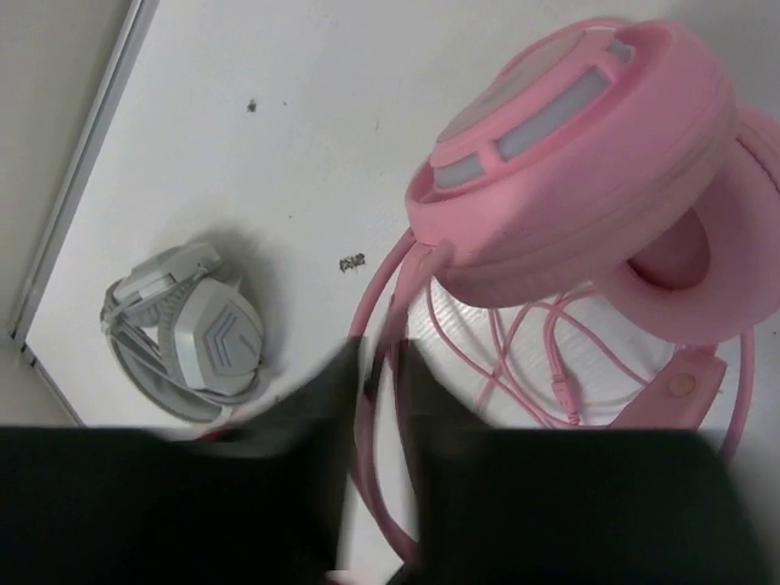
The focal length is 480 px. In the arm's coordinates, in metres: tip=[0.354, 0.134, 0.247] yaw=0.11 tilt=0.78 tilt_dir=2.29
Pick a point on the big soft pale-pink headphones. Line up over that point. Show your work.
Big soft pale-pink headphones: at (607, 165)
Where the gripper would land: (552, 244)
Error right in the picture ≈ 0.057 m
Error up in the picture ≈ 0.056 m
Picture right, in the arm's axes = (cos(yaw), sin(yaw)) = (cos(0.11), sin(0.11)) = (0.994, 0.110)
Picture up, in the arm's axes = (-sin(yaw), cos(yaw)) = (-0.110, 0.994)
Move = error right * picture right + error up * picture up = 0.057 * (0.994, 0.110) + 0.056 * (-0.110, 0.994) = (0.050, 0.062) m
Goal = tip + move = (0.354, 0.134) + (0.050, 0.062) = (0.404, 0.196) m
Distance to move = sqrt(0.050^2 + 0.062^2) = 0.080 m
Already lined up (within 0.02 m)? 0.080 >= 0.02, so no
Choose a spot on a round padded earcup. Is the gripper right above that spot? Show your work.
Round padded earcup: at (737, 210)
Where the gripper would land: (552, 244)
Error right in the picture ≈ 0.094 m
Error up in the picture ≈ 0.041 m
Picture right, in the arm's axes = (cos(yaw), sin(yaw)) = (cos(0.11), sin(0.11)) = (0.994, 0.110)
Picture up, in the arm's axes = (-sin(yaw), cos(yaw)) = (-0.110, 0.994)
Move = error right * picture right + error up * picture up = 0.094 * (0.994, 0.110) + 0.041 * (-0.110, 0.994) = (0.089, 0.051) m
Goal = tip + move = (0.354, 0.134) + (0.089, 0.051) = (0.443, 0.185) m
Distance to move = sqrt(0.089^2 + 0.051^2) = 0.103 m
Lined up (within 0.02 m)? 0.103 >= 0.02, so no
